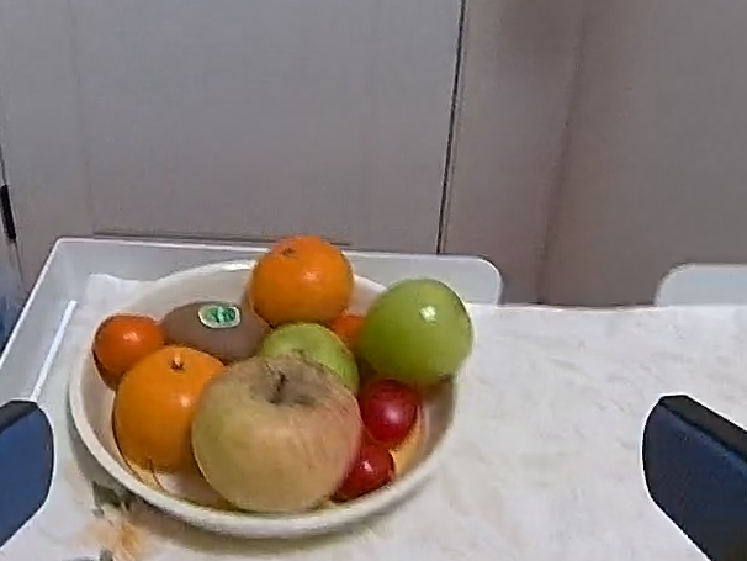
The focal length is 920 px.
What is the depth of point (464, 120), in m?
1.442
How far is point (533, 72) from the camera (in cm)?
140.2
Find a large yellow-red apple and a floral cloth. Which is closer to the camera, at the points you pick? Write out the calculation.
Large yellow-red apple: pixel (277, 434), depth ≈ 36.1 cm
Floral cloth: pixel (608, 456), depth ≈ 45.4 cm
Comparison: 36.1 < 45.4
Closer to the camera: large yellow-red apple
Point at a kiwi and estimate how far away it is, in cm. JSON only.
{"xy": [216, 323], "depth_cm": 46.9}
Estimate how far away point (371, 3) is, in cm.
134.5
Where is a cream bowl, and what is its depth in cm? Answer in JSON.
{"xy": [411, 475], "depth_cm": 39.9}
